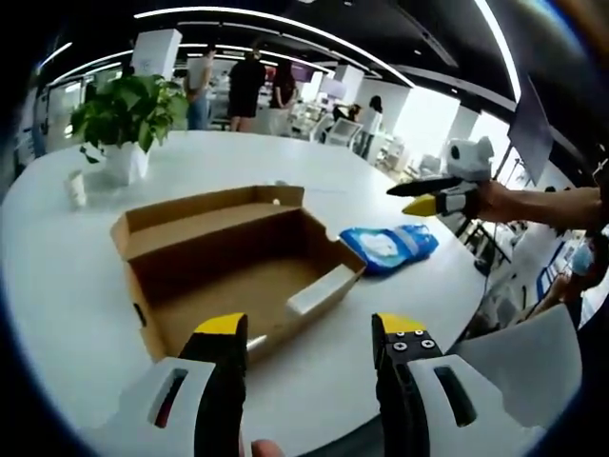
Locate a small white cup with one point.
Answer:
[75, 188]

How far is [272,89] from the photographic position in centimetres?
232.1

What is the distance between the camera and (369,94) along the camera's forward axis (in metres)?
5.242

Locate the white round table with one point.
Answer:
(57, 276)

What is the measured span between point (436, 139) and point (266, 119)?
163.18 inches

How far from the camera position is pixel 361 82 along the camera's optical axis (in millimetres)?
5279

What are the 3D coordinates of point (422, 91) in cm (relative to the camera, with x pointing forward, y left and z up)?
(404.7, -309.3, 379.0)

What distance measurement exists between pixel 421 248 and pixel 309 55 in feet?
24.037

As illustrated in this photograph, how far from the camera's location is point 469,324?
348 mm

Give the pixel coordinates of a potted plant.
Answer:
(128, 119)

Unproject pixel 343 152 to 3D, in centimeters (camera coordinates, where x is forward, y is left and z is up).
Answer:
(116.6, -19.5, 45.8)

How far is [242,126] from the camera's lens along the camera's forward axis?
2497 mm

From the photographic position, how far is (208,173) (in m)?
0.531

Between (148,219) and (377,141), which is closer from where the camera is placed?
(148,219)

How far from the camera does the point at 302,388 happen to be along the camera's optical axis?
19.7 cm

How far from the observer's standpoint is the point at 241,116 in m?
2.390

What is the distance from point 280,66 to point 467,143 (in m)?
2.933

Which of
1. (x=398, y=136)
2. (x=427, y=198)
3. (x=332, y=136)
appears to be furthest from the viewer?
(x=398, y=136)

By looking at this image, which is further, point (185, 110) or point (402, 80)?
point (402, 80)

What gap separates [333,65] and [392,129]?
126.40 inches
